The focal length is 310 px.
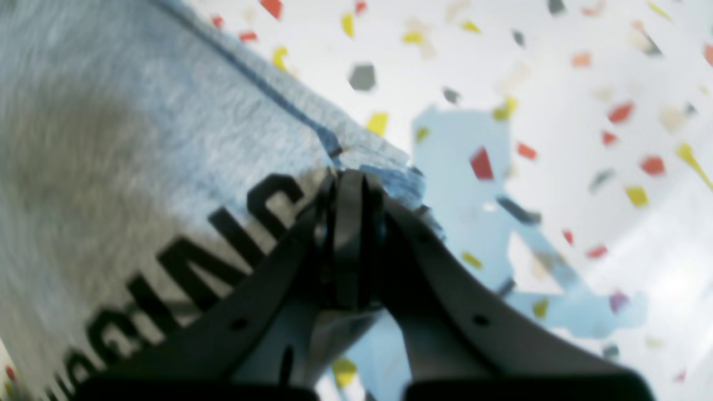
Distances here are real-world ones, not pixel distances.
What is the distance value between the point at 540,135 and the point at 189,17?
15.6cm

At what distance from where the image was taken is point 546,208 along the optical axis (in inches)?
4.75

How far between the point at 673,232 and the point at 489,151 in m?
0.076

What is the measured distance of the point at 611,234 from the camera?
0.118 m

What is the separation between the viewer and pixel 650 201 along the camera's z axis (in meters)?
0.117

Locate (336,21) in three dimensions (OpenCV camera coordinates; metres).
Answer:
(-0.009, -0.076, 0.129)

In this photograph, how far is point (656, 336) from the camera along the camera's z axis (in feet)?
0.384

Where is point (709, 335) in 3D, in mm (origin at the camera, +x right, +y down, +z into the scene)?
(137, 52, 115)

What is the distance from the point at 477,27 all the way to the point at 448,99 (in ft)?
0.104

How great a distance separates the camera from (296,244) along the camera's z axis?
0.083m

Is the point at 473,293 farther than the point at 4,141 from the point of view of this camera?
No

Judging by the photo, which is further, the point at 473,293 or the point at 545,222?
the point at 545,222

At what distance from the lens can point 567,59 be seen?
0.396ft

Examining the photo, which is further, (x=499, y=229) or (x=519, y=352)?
(x=499, y=229)

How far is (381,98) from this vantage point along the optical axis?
12.7cm

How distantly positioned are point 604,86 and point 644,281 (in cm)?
7.8

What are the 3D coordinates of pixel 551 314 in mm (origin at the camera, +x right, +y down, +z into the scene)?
(78, 45, 121)

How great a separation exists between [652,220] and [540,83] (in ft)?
0.225

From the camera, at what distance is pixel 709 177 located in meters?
0.116

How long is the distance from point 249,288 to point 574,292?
0.123 meters

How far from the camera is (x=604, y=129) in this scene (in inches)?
4.69
